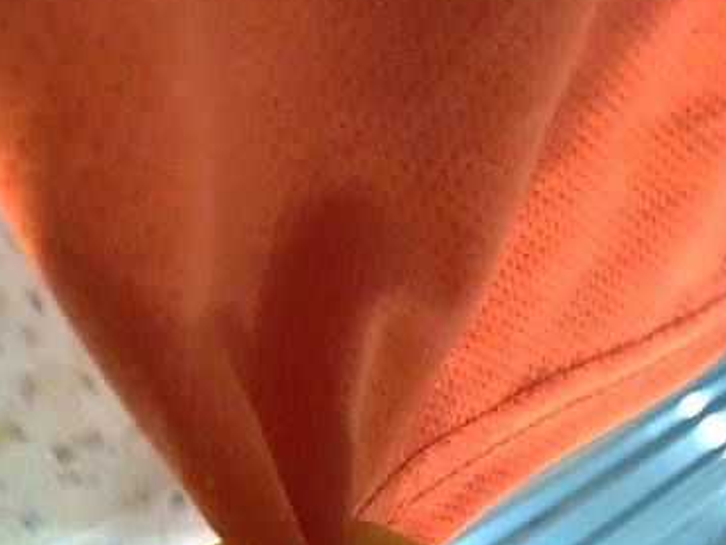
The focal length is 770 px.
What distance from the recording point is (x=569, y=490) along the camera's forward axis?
0.619 ft

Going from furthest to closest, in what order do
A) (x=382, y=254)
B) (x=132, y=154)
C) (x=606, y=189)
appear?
1. (x=606, y=189)
2. (x=382, y=254)
3. (x=132, y=154)

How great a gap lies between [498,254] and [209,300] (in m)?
0.037

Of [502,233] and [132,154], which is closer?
[132,154]

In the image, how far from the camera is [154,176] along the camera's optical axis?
6.6cm

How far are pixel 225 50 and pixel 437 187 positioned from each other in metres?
0.028

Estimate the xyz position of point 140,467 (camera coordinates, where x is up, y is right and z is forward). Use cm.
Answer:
(-2.5, -2.8, 9.5)

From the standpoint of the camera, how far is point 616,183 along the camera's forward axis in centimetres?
10.7

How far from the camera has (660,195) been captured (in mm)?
112

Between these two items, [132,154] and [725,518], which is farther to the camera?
[725,518]

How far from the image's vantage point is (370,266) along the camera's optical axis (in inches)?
3.31

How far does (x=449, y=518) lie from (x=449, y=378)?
2.6 centimetres

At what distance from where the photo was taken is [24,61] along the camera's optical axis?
58 mm

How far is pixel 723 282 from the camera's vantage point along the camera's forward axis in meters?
0.133

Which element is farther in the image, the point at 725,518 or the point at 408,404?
the point at 725,518

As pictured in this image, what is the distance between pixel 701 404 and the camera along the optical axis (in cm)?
21.5

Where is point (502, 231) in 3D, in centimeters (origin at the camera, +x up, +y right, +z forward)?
(0.5, 1.6, 9.1)

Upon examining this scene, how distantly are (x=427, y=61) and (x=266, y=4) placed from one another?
0.059 feet

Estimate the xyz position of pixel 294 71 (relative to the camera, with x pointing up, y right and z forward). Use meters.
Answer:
(0.019, -0.007, 0.074)

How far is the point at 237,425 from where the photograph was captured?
7.7 cm

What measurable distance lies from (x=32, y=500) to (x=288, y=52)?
59 millimetres

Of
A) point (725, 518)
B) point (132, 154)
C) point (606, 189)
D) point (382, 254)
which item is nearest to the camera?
point (132, 154)
